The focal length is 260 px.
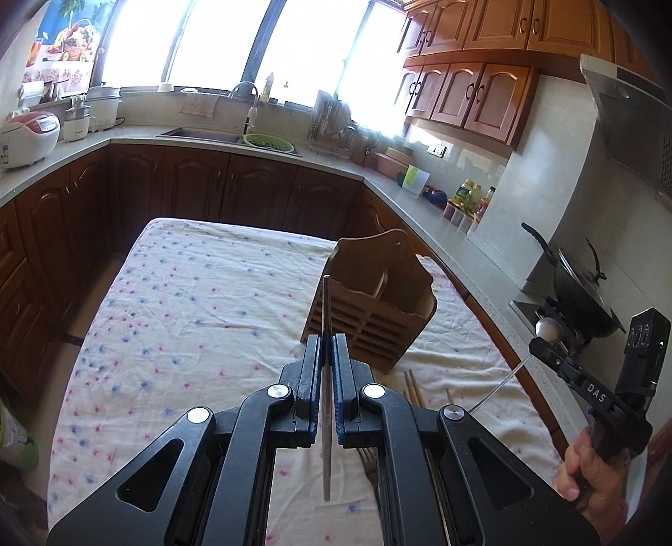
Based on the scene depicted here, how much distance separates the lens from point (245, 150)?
112.0 cm

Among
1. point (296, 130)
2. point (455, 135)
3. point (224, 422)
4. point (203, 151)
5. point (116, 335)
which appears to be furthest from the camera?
point (296, 130)

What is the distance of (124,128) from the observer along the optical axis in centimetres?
109.5

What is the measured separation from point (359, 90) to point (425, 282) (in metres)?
1.94

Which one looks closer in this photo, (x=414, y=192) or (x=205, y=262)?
(x=205, y=262)

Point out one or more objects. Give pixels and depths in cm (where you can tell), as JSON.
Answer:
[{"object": "flowered cloth", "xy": [189, 303], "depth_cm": 35.1}, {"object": "single chopstick", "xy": [326, 311]}]

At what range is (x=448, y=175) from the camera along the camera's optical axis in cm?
142.5

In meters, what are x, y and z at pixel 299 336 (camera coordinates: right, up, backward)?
(-0.035, -0.089, -0.374)

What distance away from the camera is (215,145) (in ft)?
3.49

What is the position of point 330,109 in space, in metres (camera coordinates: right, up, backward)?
(0.046, 1.027, -1.366)

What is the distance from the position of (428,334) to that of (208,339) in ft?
1.28

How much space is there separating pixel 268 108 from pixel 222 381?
67.28 inches

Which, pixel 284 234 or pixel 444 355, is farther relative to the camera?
pixel 284 234

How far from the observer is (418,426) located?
2.49 inches

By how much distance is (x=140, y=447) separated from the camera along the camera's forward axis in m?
0.17

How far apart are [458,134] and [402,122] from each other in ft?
2.57

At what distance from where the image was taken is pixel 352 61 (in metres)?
1.47

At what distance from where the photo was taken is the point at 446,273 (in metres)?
0.73
